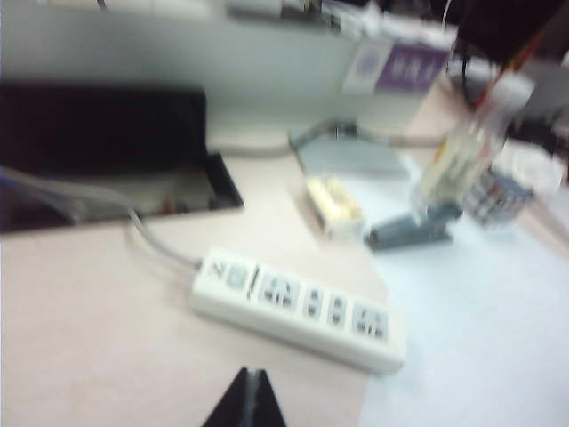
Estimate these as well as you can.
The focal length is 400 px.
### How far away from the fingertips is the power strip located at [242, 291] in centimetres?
25.9 cm.

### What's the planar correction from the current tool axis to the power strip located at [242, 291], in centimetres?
Left 3.6 cm and down 14.9 cm.

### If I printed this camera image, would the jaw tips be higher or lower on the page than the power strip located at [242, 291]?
Lower.

